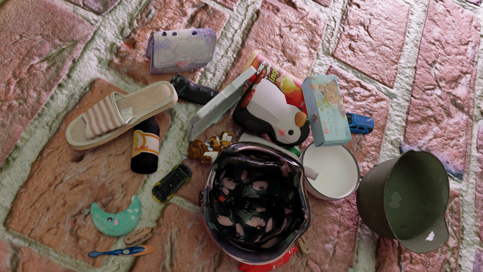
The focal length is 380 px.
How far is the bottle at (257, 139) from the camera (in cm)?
89.9
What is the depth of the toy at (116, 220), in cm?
80.6
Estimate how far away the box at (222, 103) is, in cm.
91.0
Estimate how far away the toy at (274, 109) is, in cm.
93.7
